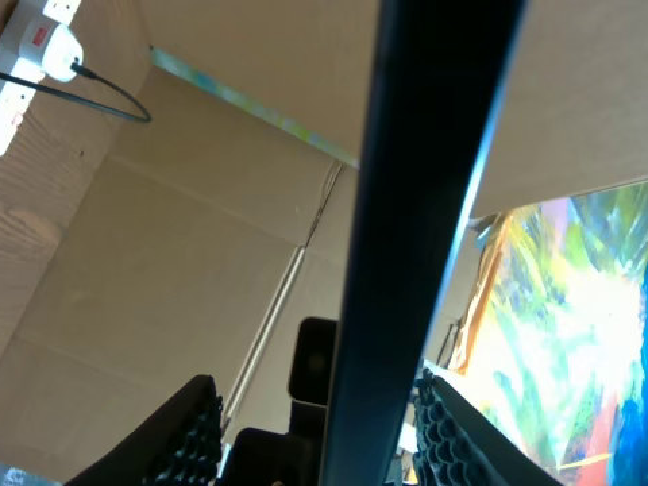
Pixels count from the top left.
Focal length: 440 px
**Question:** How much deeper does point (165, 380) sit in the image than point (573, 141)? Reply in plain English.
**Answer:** Just about 11.6 inches.

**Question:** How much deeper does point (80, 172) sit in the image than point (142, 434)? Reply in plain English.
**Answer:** Just about 27.6 inches.

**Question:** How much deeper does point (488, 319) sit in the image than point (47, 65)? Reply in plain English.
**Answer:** Just about 25.0 inches.

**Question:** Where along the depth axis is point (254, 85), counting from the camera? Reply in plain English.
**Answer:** Roughly 32.4 inches.

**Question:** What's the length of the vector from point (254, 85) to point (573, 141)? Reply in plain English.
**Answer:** Looks like 21.4 inches.

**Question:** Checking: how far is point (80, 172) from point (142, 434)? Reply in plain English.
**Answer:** roughly 32.6 inches

